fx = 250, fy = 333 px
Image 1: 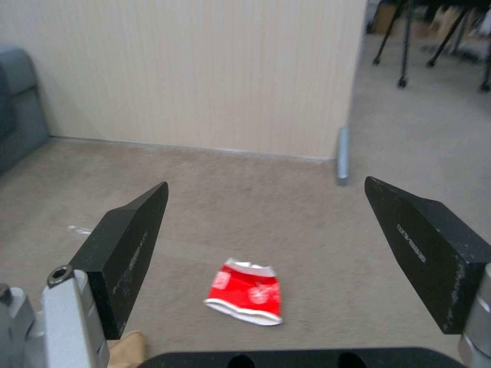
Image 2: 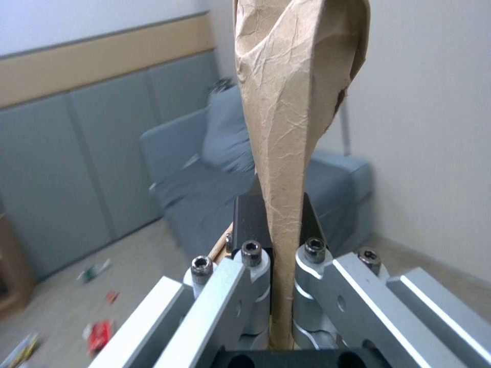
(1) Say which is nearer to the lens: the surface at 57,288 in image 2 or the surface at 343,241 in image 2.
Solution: the surface at 343,241 in image 2
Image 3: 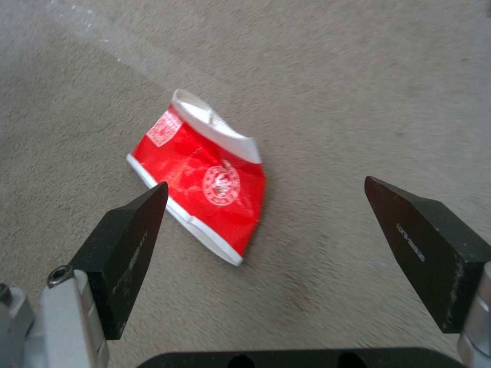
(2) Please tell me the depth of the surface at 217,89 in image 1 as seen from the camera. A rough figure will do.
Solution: 0.92 metres
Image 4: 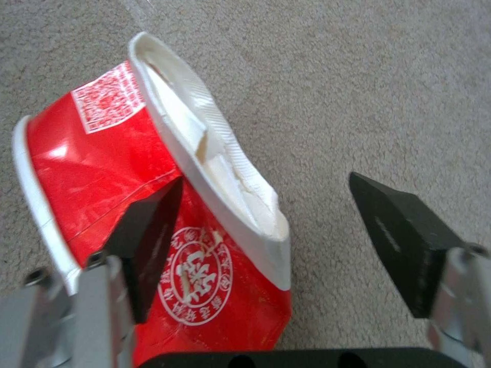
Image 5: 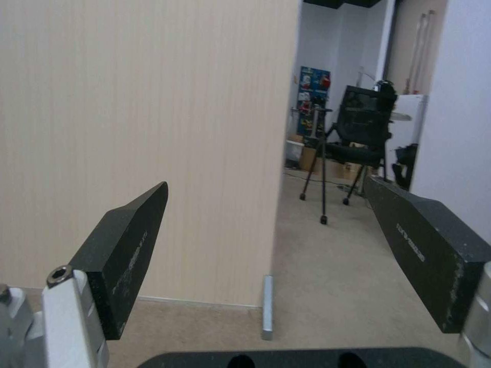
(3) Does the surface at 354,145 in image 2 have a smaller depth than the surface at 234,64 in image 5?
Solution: no
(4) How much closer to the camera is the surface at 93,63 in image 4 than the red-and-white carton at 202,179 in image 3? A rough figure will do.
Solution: 0.10 metres
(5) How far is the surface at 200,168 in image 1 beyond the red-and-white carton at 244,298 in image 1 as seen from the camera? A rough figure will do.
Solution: 0.38 metres
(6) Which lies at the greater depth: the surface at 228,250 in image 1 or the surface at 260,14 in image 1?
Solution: the surface at 260,14 in image 1
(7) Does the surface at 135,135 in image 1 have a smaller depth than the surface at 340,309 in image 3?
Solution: no
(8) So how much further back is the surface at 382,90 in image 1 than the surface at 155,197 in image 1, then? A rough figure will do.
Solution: 1.46 metres
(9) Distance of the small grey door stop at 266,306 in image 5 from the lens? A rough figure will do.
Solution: 0.92 metres
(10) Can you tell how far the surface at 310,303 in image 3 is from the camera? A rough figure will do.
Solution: 0.24 metres
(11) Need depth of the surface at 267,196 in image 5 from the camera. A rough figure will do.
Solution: 0.86 metres
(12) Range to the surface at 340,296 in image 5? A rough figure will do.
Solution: 1.13 metres
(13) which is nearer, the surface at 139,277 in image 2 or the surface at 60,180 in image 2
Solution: the surface at 139,277 in image 2
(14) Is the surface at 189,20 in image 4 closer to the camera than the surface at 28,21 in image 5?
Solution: yes
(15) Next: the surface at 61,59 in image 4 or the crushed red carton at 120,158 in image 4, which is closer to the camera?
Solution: the crushed red carton at 120,158 in image 4
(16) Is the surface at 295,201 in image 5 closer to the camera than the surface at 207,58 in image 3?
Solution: no
